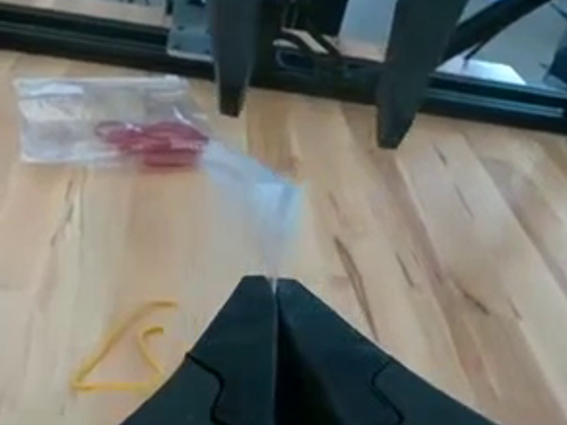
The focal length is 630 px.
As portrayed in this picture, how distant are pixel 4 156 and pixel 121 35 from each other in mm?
232

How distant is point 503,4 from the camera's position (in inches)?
24.43

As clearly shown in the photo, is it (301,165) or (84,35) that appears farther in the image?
(84,35)

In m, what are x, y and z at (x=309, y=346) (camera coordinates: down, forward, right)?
(0.017, 0.080, 0.003)

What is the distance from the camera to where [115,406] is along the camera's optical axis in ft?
0.993

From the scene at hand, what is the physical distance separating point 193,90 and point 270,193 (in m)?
0.168

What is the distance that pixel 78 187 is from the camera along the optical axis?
0.436 meters

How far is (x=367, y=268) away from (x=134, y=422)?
1.265 feet

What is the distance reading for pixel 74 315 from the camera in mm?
341

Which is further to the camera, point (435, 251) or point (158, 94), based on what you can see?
point (158, 94)

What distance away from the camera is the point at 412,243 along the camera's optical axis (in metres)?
0.474

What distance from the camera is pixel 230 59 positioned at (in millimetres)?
115

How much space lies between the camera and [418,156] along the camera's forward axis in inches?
23.23

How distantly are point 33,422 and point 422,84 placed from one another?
25.1 cm

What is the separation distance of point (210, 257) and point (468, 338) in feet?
0.554

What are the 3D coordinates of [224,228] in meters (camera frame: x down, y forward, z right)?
(0.011, 0.437, -0.042)

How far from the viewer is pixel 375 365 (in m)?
0.074

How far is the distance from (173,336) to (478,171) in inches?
13.98

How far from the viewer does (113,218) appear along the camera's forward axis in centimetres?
41.7

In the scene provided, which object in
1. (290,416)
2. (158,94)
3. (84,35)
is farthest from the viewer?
(84,35)

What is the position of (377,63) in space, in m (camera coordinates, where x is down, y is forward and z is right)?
(-0.159, 0.681, 0.098)

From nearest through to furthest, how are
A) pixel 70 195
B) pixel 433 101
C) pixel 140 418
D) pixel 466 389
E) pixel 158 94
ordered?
pixel 140 418 < pixel 466 389 < pixel 70 195 < pixel 158 94 < pixel 433 101

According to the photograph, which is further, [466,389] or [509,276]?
[509,276]
